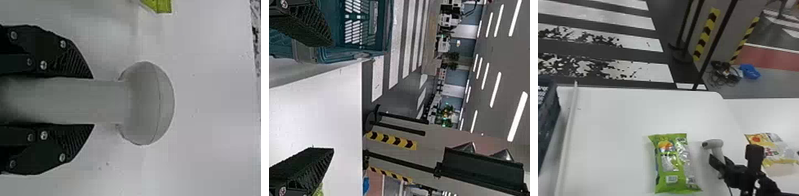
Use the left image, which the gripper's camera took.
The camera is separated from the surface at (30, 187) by twenty centimetres.
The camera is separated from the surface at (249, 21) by forty-seven centimetres.
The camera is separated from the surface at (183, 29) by thirty-three centimetres.
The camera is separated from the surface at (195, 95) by thirty-four centimetres.
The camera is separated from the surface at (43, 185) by twenty centimetres.
